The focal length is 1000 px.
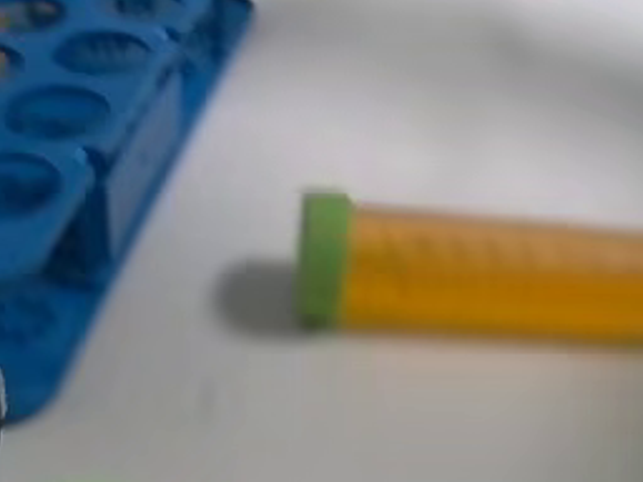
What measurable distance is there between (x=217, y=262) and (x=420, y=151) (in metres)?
0.09

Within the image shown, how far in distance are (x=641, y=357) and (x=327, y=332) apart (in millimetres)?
84

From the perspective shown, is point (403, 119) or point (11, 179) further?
point (403, 119)

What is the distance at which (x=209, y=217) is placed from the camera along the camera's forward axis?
308 mm

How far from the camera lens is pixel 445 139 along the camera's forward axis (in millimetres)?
351

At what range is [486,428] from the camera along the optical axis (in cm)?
24.4

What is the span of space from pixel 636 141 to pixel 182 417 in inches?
7.91

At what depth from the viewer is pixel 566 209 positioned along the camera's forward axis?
12.63 inches

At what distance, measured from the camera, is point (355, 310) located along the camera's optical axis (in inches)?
10.45

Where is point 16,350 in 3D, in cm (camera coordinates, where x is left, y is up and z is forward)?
(7.8, -2.8, 24.6)

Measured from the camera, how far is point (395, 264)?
0.26m

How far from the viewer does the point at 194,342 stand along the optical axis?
26.1 centimetres

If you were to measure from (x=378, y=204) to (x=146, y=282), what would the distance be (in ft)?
0.26

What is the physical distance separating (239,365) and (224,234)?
0.06 m

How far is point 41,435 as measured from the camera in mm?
231

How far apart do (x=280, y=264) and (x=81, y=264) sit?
0.06 m

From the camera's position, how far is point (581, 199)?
0.33 metres

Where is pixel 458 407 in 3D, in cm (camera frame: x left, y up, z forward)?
(-3.4, -4.2, 24.8)

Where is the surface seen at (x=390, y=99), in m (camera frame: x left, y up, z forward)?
(-0.025, 0.052, 0.372)
